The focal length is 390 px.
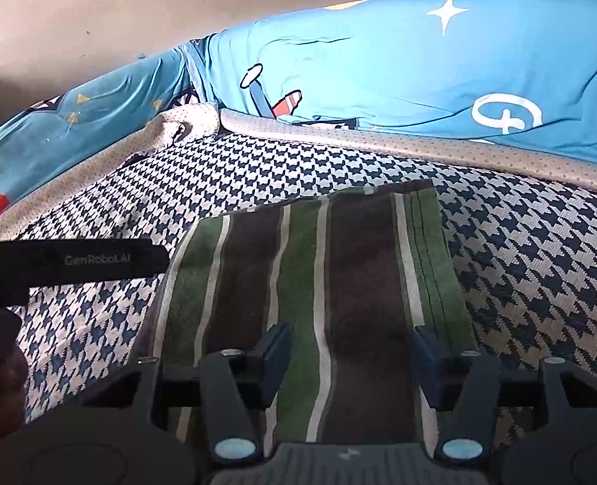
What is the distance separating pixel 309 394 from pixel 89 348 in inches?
7.76

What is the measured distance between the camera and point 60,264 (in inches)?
5.62

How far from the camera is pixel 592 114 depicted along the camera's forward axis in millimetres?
254

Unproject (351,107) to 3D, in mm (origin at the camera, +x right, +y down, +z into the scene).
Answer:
(65, -172, 469)

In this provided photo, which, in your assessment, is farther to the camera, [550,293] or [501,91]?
[501,91]

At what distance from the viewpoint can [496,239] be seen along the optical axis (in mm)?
243

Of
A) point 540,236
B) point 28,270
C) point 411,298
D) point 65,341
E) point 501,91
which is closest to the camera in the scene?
point 28,270

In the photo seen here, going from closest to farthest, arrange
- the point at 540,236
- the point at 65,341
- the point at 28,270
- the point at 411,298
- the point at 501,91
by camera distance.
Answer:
the point at 28,270 → the point at 411,298 → the point at 540,236 → the point at 65,341 → the point at 501,91

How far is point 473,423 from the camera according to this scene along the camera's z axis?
0.194 ft

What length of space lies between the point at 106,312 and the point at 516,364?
298 millimetres

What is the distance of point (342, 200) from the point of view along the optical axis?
251 mm

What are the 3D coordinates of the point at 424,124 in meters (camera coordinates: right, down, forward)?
(0.136, -0.130, 0.394)

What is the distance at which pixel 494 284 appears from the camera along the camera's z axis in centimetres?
21.2

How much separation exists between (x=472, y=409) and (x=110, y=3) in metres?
1.12

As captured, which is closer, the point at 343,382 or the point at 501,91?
the point at 343,382

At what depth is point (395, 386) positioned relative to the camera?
147 mm

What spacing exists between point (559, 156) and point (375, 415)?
285 millimetres

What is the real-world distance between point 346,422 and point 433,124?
337mm

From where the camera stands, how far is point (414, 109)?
15.79 inches

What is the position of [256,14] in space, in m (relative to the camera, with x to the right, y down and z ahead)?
(-0.142, -0.671, 1.001)

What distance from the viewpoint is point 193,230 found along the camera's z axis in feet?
0.97

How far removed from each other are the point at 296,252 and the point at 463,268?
0.11 m

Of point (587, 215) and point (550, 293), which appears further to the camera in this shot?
point (587, 215)
